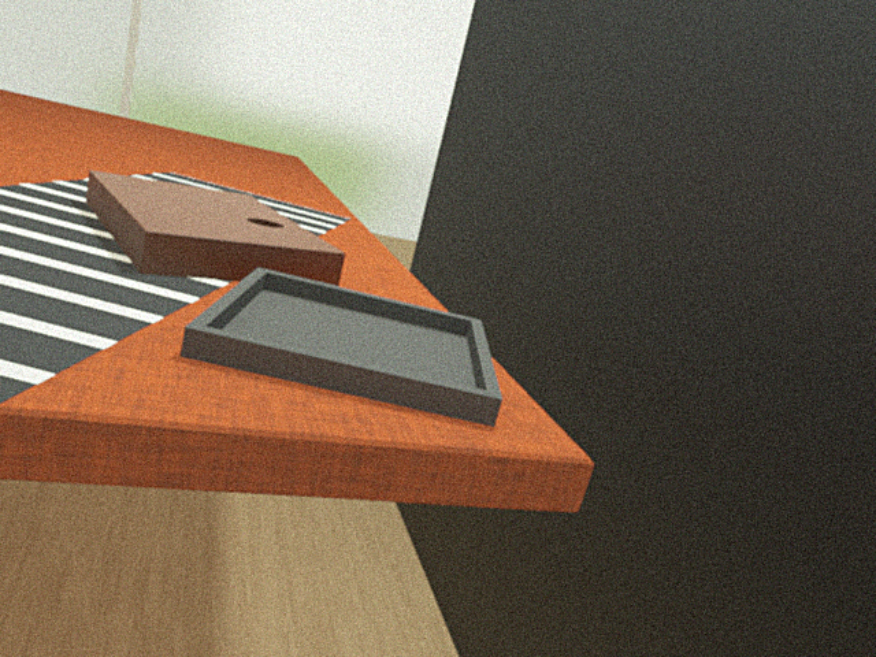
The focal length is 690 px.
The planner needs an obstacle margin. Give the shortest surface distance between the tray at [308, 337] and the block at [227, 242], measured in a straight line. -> 0.6 in
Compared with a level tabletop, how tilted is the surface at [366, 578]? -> 0 degrees
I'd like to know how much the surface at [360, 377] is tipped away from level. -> 90 degrees
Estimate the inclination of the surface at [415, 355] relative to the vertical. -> 90 degrees
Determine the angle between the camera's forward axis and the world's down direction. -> 75 degrees
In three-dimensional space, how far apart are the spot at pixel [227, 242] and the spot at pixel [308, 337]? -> 4.5 in
